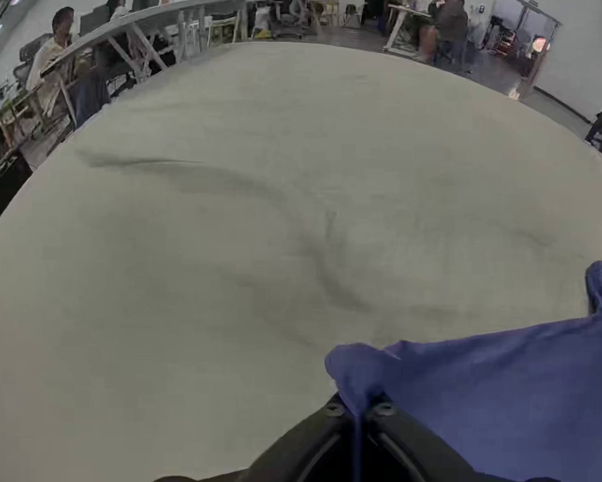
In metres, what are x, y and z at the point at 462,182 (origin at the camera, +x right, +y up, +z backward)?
(0.222, 0.091, -0.316)

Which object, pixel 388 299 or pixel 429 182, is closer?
pixel 388 299

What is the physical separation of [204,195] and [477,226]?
32.6 cm

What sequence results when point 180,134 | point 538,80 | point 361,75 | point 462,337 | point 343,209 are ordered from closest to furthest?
point 462,337 → point 343,209 → point 180,134 → point 361,75 → point 538,80

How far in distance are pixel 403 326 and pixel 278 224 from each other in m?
0.154

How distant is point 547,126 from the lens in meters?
0.599

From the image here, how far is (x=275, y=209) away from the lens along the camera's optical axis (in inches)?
10.96

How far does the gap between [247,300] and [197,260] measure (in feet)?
0.222

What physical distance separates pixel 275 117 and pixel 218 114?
0.364ft

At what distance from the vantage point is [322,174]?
0.314 metres

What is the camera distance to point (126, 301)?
8.52 inches

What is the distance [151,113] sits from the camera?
1.582ft

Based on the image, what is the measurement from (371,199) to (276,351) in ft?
0.629

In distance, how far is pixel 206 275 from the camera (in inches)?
9.09

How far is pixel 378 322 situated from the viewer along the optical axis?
19.8 cm

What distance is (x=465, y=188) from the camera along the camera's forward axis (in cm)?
30.7

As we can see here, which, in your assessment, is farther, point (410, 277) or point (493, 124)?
point (493, 124)

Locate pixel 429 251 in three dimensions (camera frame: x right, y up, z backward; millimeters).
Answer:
(130, -8, -242)

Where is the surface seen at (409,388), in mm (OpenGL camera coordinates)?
(70, -99, -144)

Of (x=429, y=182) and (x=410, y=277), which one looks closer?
(x=410, y=277)

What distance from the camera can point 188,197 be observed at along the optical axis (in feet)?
0.974

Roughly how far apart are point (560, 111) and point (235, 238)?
269.55 inches

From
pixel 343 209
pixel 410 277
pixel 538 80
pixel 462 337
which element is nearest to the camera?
pixel 462 337
